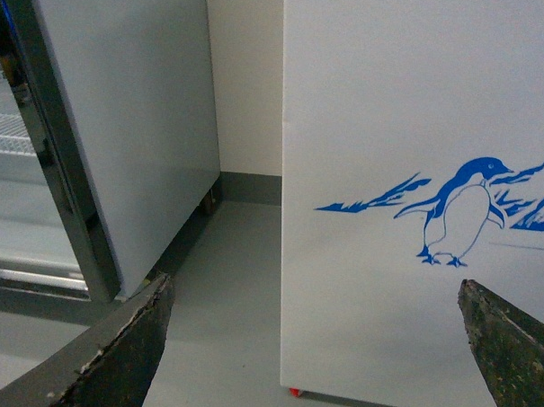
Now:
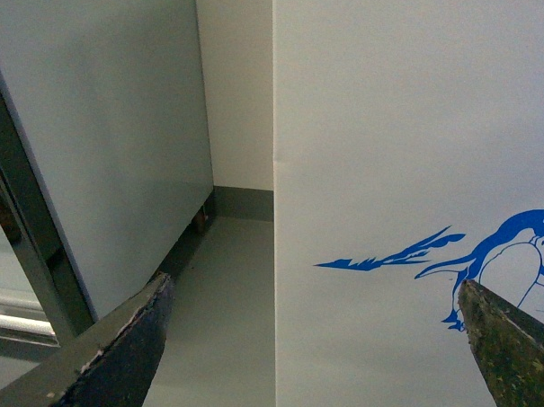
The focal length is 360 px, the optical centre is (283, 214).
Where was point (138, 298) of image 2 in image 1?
on the gripper
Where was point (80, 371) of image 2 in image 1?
on the gripper
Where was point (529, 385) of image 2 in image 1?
on the gripper
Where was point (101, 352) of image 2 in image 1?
on the gripper
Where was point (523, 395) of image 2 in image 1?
on the gripper
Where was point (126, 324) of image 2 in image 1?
on the gripper
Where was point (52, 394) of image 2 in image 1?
on the gripper
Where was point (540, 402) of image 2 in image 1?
on the gripper
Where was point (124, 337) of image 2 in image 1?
on the gripper
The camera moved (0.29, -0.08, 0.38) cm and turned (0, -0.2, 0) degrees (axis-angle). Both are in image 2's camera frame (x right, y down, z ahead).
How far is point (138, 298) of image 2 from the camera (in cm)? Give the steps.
Same point in image 1: it moves with the camera, so can't triangulate
Depth: about 8.5 cm
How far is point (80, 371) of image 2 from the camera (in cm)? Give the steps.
Same point in image 1: it moves with the camera, so can't triangulate
Depth: about 6.3 cm
